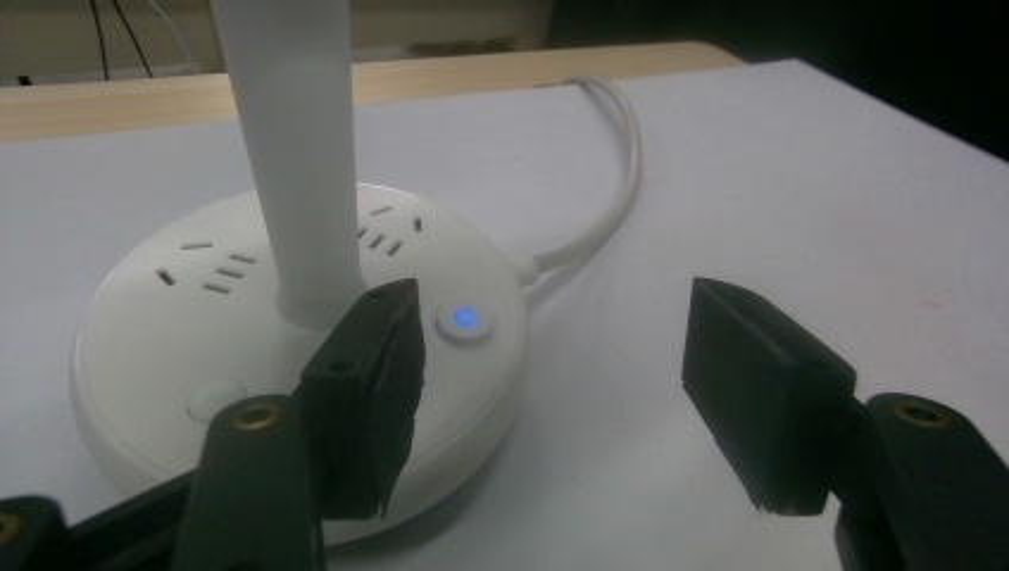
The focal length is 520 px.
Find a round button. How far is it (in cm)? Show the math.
Location: (465, 317)
Opposite edges: (436, 321), (493, 321)
Apparent size = 493 - 436 = 57 px
Actual size: about 1.6 cm
Depth = focal length * actual size / apparent size = 520 * 1.6 / 57 = 14.6 cm
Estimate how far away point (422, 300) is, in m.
0.15
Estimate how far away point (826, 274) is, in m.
0.24
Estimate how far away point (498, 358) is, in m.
0.14
